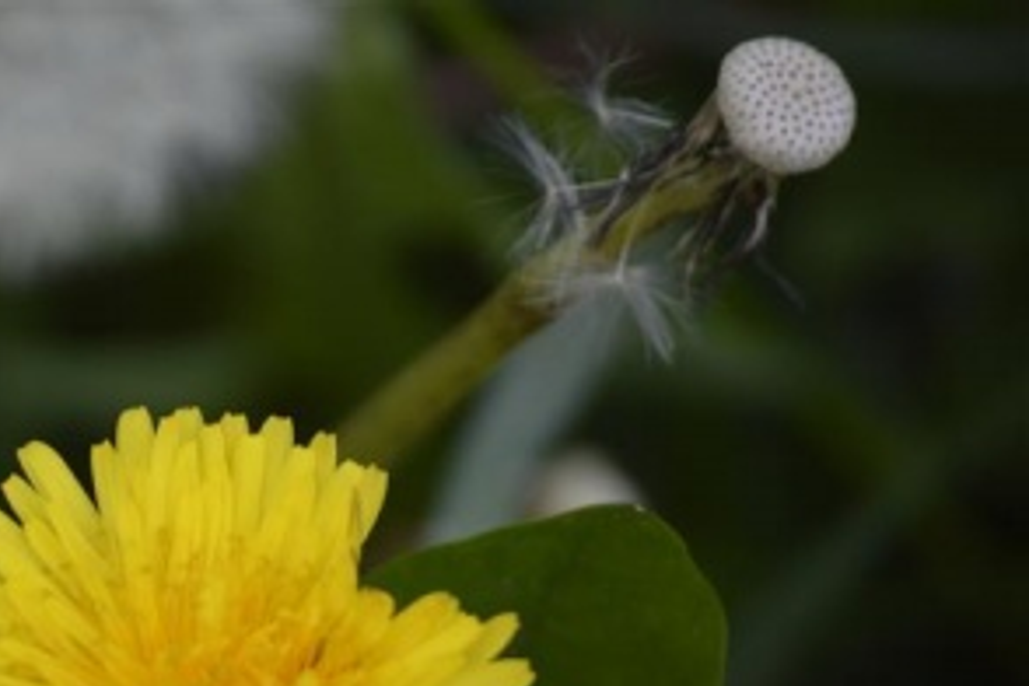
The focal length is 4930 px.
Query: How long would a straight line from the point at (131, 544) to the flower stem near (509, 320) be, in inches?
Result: Roughly 1.1 inches
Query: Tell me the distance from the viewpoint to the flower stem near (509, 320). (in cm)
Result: Roughly 28.8 centimetres
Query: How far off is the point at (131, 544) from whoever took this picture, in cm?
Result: Roughly 27.4 centimetres
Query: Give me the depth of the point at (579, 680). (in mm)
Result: Roughly 301 millimetres
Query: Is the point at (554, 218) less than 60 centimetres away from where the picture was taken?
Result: Yes
